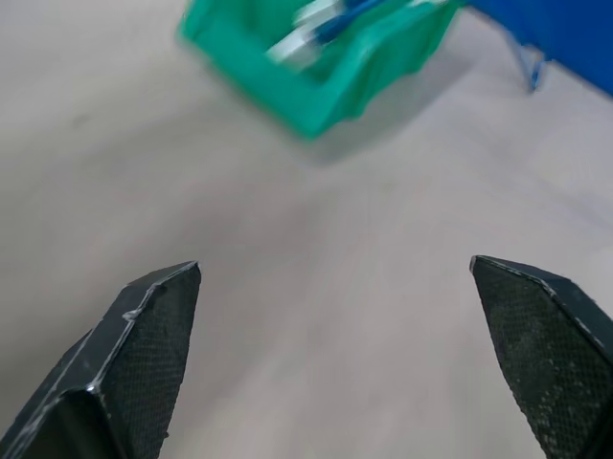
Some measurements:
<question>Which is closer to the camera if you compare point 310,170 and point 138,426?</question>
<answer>Point 138,426</answer>
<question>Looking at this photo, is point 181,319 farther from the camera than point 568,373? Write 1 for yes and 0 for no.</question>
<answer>1</answer>
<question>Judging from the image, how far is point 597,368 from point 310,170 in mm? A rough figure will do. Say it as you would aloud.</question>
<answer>One hundred eighty-eight millimetres</answer>
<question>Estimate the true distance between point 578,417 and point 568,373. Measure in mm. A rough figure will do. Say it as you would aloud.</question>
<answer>Seven millimetres</answer>
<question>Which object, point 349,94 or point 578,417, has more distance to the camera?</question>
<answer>Point 349,94</answer>
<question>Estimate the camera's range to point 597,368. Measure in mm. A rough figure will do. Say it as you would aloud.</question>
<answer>Sixty millimetres</answer>
